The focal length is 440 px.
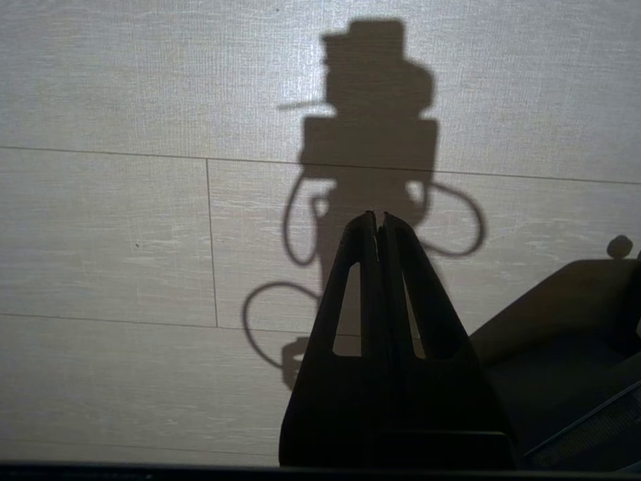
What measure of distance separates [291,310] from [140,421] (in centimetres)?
26.9

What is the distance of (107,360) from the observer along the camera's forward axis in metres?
0.54

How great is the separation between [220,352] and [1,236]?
0.895 ft

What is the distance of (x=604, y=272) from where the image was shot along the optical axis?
1.493 feet

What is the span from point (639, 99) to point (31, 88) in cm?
58.0

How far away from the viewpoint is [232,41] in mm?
396

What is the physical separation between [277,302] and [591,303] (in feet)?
1.16

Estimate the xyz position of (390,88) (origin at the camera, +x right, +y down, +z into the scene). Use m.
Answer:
(0.065, -0.142, 0.403)

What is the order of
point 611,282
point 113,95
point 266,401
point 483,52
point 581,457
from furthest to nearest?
point 266,401 > point 611,282 > point 113,95 > point 483,52 > point 581,457

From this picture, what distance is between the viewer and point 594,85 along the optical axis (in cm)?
39.0

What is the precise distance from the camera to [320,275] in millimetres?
475

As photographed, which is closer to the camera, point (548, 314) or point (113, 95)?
point (113, 95)

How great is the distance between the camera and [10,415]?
22.92 inches

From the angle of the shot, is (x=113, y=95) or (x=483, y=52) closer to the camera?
(x=483, y=52)

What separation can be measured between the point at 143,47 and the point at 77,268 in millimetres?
254

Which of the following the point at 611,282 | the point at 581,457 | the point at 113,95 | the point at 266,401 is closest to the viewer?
the point at 581,457

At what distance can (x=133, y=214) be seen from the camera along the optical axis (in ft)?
1.52

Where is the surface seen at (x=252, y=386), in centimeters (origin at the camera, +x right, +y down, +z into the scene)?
(-8.4, 18.2, 53.7)

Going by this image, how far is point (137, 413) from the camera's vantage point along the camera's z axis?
1.858 feet

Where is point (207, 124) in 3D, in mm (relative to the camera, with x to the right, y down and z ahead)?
(-110, -112, 424)

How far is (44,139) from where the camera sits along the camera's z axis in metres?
0.44

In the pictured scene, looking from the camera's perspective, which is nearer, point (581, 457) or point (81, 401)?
point (581, 457)

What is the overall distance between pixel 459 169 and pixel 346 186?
0.11 m
